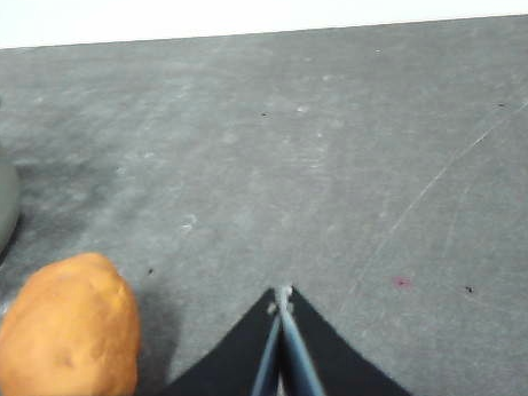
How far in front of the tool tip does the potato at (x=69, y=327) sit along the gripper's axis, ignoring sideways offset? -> 3.0 inches
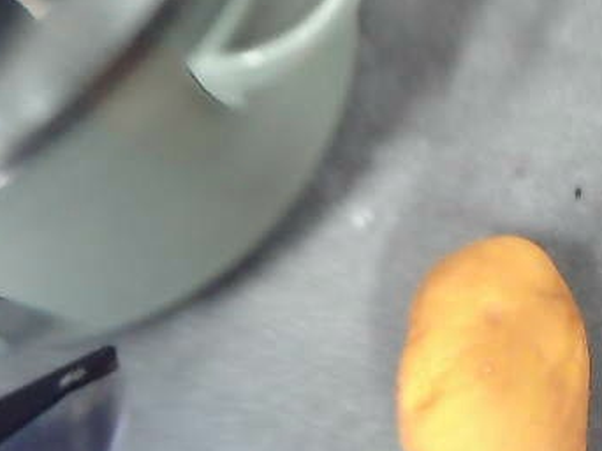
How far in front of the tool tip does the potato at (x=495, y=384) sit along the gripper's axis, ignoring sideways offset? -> 3.4 inches
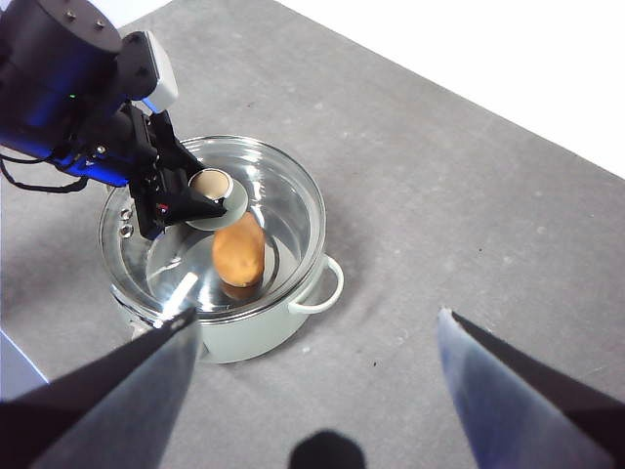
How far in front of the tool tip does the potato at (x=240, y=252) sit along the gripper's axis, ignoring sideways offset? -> 13.2 inches
